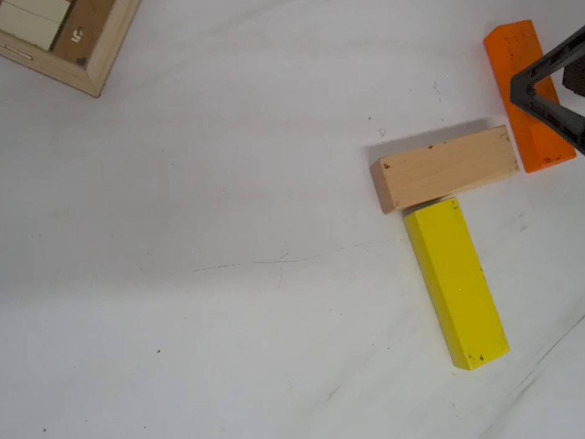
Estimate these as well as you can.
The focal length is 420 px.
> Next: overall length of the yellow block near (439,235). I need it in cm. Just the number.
8.8
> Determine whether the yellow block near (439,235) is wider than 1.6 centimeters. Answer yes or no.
yes
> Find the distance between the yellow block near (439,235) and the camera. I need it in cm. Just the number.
23.9
